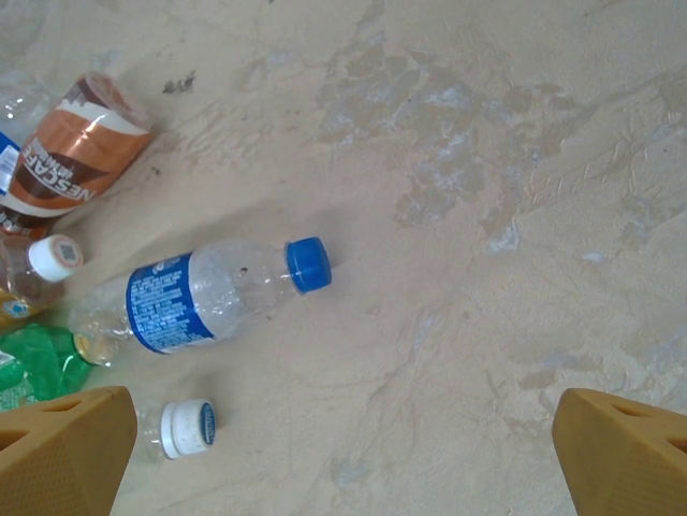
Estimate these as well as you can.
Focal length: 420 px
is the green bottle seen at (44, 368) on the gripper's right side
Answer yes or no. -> No
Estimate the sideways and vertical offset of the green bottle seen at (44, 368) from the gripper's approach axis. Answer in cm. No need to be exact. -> Left: 20cm, down: 12cm
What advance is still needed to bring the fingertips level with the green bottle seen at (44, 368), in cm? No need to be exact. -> 15cm
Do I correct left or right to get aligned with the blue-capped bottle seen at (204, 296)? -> Left
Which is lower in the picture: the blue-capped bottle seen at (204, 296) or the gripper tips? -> The gripper tips
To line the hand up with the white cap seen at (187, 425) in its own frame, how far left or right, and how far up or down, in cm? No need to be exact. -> Left: 9cm, down: 12cm
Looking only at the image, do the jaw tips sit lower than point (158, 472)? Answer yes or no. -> No
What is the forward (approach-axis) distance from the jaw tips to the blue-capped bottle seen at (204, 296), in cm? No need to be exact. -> 13cm
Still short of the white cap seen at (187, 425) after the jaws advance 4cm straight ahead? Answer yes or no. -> Yes
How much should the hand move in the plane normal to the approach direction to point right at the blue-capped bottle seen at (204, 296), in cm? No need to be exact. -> Left: 8cm, down: 5cm
